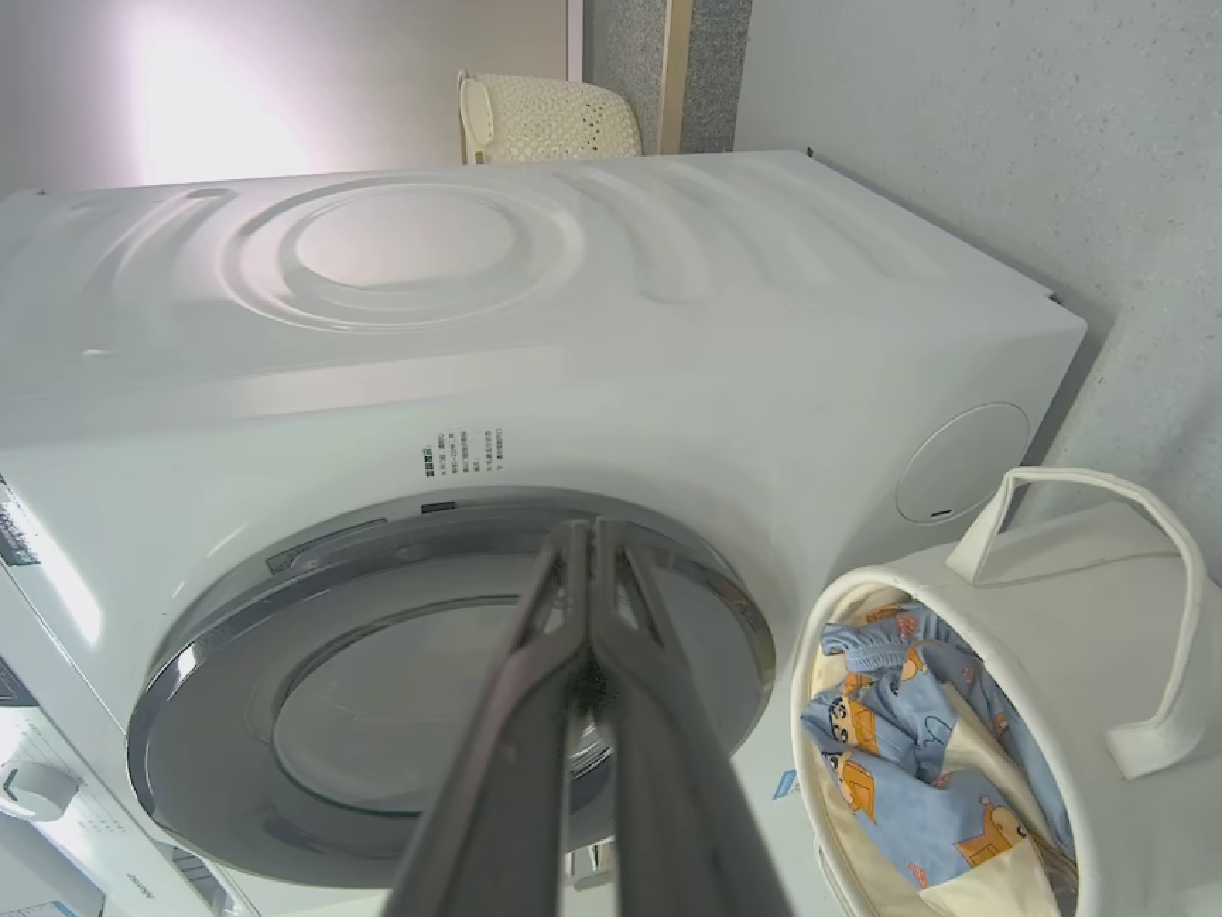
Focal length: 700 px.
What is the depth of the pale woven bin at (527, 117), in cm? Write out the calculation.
True size ≈ 24.9 cm
Edges: (461, 117), (633, 117)
Size in pixels = 633 - 461 = 172 px
Depth = focal length * true size / size in pixels = 700 * 24.9 / 172 = 101.3 cm
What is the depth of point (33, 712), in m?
0.444
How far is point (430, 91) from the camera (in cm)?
115.8
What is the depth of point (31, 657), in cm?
41.5
